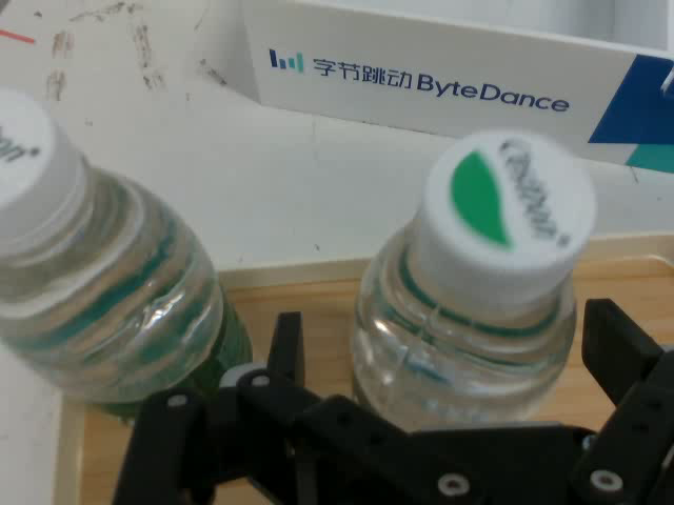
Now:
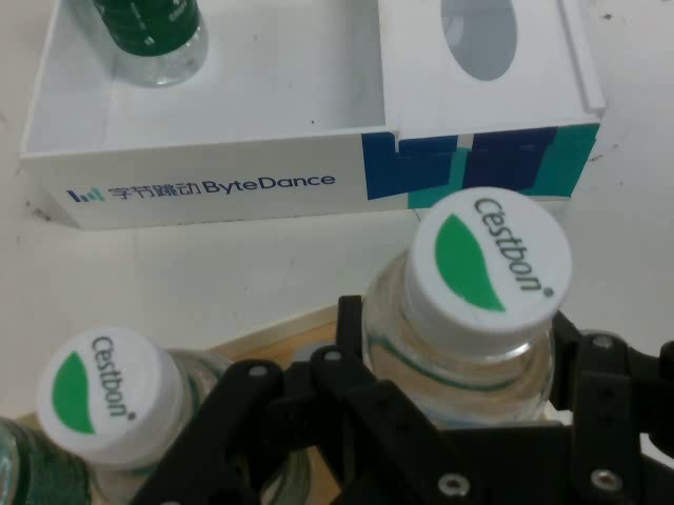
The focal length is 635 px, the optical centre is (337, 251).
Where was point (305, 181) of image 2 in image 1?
[534, 101]
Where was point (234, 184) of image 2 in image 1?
[452, 86]
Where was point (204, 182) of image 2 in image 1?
[421, 75]
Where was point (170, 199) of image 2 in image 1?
[372, 88]
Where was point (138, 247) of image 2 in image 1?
[315, 136]
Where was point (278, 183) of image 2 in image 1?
[502, 96]
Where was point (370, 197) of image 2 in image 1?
[592, 139]
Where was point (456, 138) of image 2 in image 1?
out of view
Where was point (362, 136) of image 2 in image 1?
[636, 57]
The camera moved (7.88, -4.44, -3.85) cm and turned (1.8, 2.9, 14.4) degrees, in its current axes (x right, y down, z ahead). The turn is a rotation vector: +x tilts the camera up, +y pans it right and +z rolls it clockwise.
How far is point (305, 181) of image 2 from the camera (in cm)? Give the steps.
In image 1: (534, 101)
Lens distortion: small
Corrected for the turn = (534, 101) rotated by (-1.8, -2.9, -14.4) degrees = (458, 84)
Shift in x = 458 - 305 = 153 px
Pixels from centre = 458 - 337 = 121 px
Depth = (focal length * move right - pixels from centre * move ahead) / shift = (635 * 7.88 - 121 * (-3.85)) / 153 = (5003.8 - (-465.85)) / 153 = 5469.65 / 153 = 35.7 cm
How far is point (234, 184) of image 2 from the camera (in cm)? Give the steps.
In image 1: (452, 86)
Lens distortion: small
Corrected for the turn = (452, 86) rotated by (-1.8, -2.9, -14.4) degrees = (377, 89)
Shift in x = 377 - 234 = 143 px
Pixels from centre = 377 - 337 = 40 px
Depth = (focal length * move right - pixels from centre * move ahead) / shift = (635 * 7.88 - 40 * (-3.85)) / 143 = (5003.8 - (-154)) / 143 = 5157.8 / 143 = 36.1 cm
